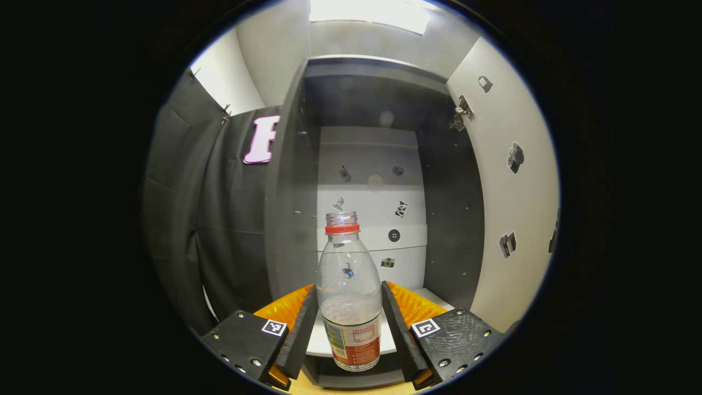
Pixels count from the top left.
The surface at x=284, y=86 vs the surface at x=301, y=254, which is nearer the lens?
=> the surface at x=301, y=254
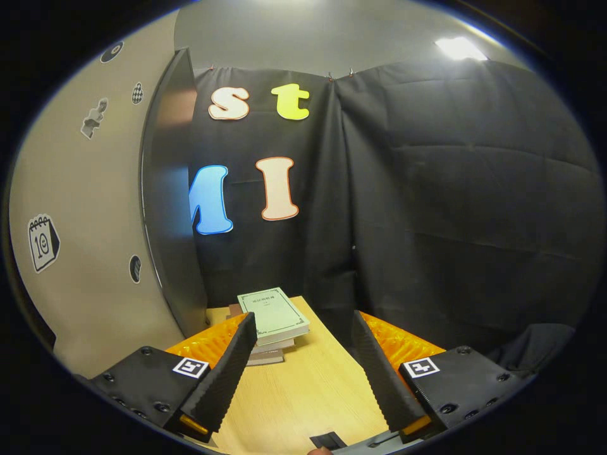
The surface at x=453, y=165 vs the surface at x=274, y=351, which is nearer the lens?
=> the surface at x=274, y=351
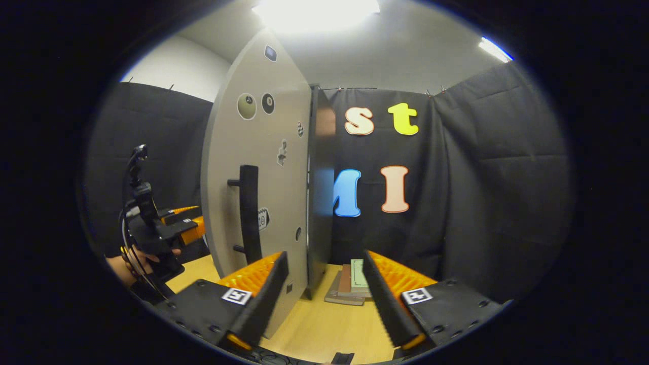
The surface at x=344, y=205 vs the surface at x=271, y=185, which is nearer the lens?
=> the surface at x=271, y=185
